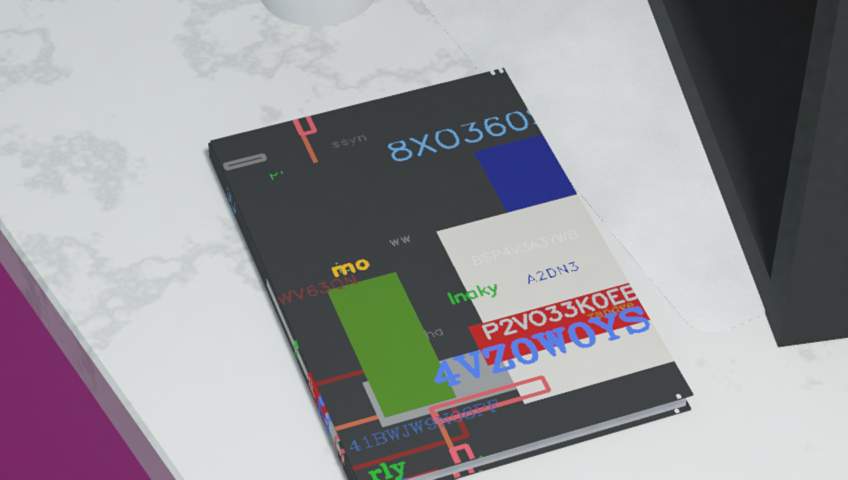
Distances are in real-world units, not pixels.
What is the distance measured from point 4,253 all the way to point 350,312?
14.9 centimetres

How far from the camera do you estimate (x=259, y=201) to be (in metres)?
0.87

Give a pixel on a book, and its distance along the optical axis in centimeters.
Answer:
(443, 283), 83.7 centimeters

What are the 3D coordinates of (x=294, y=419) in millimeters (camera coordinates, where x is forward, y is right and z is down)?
(804, -46, 64)

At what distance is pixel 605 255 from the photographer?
2.778 feet

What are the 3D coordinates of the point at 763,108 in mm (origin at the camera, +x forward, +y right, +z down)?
(891, 134, -52)

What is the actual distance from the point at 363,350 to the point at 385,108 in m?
0.13

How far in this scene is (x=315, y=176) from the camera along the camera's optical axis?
0.88m

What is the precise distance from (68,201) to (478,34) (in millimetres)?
189

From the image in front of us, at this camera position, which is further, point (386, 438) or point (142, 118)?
point (142, 118)

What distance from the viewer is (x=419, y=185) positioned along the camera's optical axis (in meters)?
0.87

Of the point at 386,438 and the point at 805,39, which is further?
the point at 805,39

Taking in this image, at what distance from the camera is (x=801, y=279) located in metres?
0.80

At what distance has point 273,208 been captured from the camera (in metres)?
0.86

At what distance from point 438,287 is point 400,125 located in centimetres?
8.8

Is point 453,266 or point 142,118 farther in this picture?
point 142,118

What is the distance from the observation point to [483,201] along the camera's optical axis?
34.10 inches

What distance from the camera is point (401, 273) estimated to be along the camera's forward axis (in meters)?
0.84
